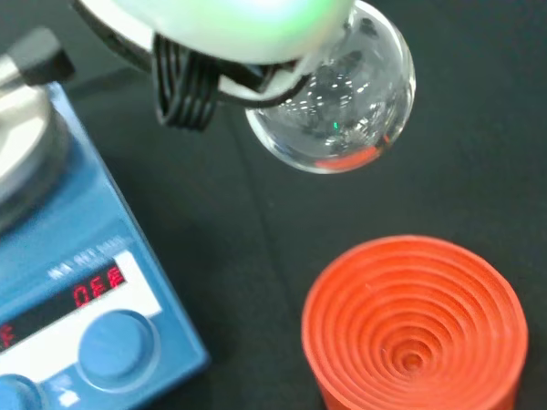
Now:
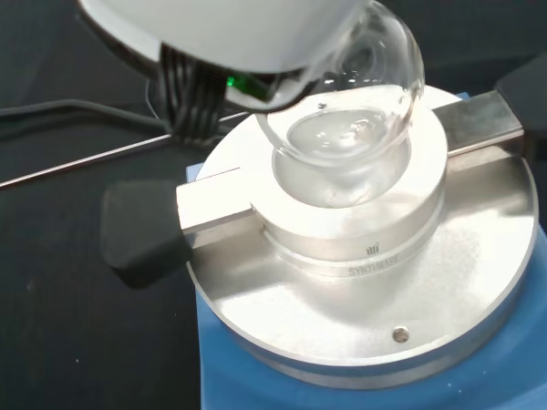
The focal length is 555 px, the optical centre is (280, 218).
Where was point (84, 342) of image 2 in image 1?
out of view
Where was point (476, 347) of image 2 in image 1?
[32, 202]
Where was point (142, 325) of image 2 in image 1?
out of view
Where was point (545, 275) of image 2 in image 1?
[84, 158]
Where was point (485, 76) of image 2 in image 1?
[116, 83]
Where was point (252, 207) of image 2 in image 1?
out of view
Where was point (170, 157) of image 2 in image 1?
out of view
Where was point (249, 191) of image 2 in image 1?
out of view
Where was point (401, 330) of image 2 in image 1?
out of view
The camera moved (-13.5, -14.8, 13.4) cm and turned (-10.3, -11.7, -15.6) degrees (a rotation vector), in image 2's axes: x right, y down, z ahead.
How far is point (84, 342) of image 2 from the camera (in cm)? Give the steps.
Match in image 1: out of view, so can't triangulate
Depth by eye ≈ 32.2 cm
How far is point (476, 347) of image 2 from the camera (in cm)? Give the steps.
Match in image 1: (32, 202)
Lens distortion: small
With the camera's turn undone = (32, 202) rotated by (10.3, 11.7, 15.6) degrees = (178, 56)
Disparity in x = 178 - 476 = -298 px
Pixels from centre = 178 - 280 = -102 px
Depth = (focal length · move right - pixels from centre · move ahead) / disparity = (555 · (-13.5) - (-102) · 13.4) / (-298) = (-7492.5 - (-1366.8)) / (-298) = -6125.7 / (-298) = 20.6 cm
